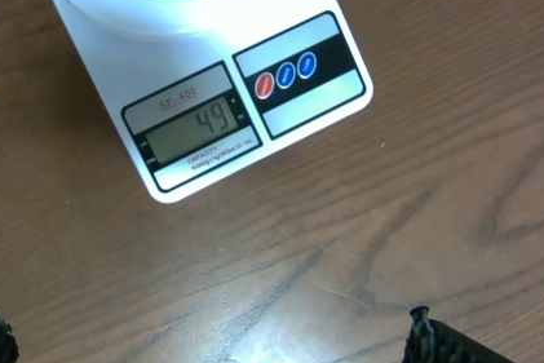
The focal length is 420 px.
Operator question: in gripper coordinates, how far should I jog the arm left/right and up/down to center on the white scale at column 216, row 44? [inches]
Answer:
0.1 to the right, 1.7 up
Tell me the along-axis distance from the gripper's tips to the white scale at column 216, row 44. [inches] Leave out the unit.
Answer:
7.4
